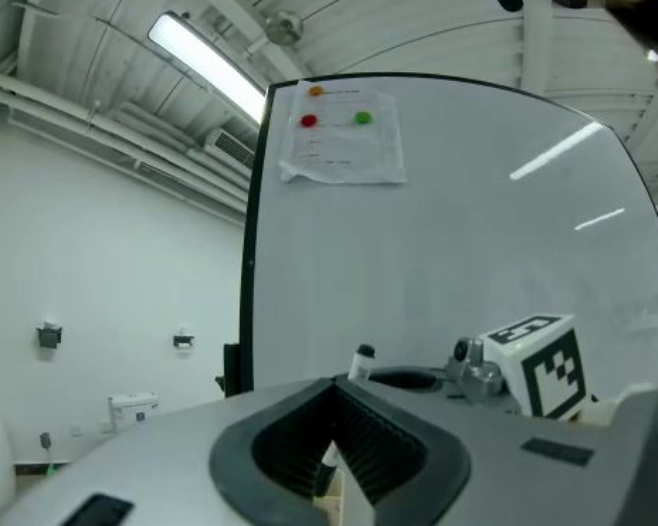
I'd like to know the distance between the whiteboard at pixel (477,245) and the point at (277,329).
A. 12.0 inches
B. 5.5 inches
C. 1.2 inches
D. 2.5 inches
A
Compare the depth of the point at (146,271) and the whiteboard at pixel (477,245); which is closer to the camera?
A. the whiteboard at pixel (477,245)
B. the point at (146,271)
A
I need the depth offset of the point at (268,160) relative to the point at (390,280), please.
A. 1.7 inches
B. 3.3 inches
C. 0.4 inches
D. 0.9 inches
B
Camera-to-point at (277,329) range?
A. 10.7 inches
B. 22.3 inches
A
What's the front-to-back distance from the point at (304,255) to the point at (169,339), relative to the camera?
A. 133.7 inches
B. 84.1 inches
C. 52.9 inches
C
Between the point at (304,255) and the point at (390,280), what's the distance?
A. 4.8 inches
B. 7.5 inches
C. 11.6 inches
A
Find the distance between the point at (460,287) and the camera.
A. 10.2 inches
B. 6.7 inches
A
